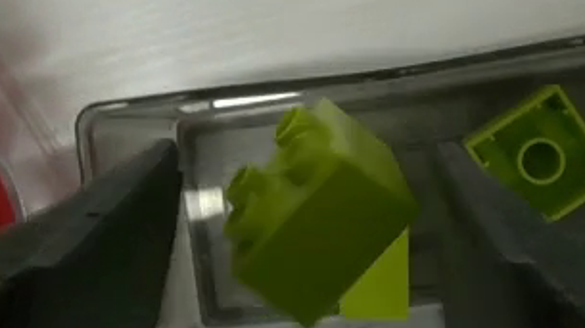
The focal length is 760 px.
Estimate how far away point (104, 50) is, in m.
0.254
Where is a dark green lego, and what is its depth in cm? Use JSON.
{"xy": [538, 146], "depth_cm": 21.6}
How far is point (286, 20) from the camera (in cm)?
24.8
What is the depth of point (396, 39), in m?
0.243
